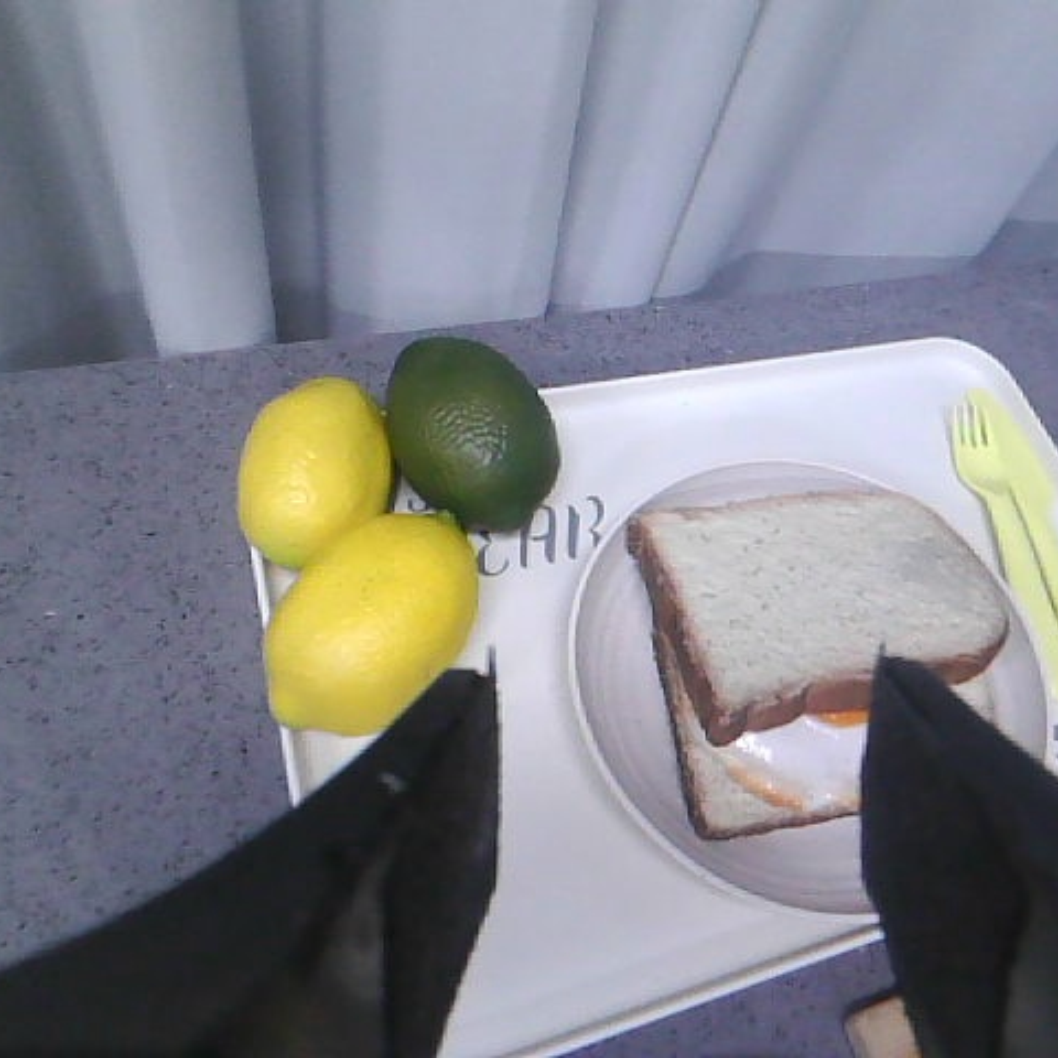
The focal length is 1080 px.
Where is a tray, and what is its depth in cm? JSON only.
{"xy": [580, 959], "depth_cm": 37.1}
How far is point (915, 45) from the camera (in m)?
0.53
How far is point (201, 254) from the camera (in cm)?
44.1
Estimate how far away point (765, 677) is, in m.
0.38
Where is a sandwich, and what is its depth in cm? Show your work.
Pixel: (776, 594)
Opposite edges: (662, 682), (1004, 605)
Apparent size = sqrt((1004 - 662)^2 + (682 - 605)^2) = 351 px
True size ≈ 13.9 cm
Depth = focal length * true size / apparent size = 1080 * 13.9 / 351 = 42.8 cm
